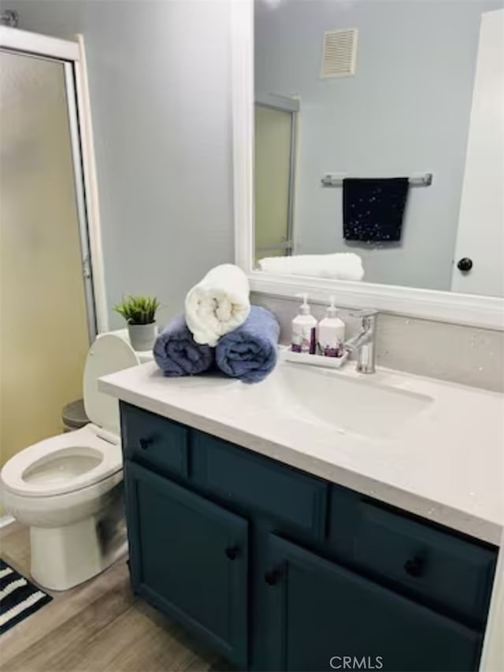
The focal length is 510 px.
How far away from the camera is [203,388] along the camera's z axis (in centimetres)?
135

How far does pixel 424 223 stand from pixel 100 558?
1596 millimetres

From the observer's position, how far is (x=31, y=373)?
225 centimetres

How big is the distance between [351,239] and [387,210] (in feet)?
0.44

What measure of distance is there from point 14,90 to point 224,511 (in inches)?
70.0

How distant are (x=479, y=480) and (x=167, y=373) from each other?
83 centimetres

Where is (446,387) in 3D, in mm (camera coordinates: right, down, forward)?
(515, 136, 1358)

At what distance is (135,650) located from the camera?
1.57m

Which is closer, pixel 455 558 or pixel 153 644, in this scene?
pixel 455 558

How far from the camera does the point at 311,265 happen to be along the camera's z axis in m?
1.63

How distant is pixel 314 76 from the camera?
1.53 meters

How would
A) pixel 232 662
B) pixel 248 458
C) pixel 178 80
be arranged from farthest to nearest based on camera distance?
pixel 178 80 > pixel 232 662 > pixel 248 458

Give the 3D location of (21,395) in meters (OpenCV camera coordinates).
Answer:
(-1.01, 0.26, 2.24)

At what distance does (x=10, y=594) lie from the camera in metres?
1.79

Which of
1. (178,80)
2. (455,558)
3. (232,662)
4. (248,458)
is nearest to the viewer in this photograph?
(455,558)

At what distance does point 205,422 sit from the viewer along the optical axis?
1201mm

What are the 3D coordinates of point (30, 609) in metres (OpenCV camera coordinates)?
(-0.75, 0.92, 1.73)

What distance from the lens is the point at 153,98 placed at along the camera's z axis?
1815mm

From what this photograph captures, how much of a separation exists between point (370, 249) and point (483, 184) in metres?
0.34

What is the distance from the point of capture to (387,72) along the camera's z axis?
55.1 inches

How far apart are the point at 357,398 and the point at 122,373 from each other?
664 mm

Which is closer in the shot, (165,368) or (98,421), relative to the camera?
(165,368)

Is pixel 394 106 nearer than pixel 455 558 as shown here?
No
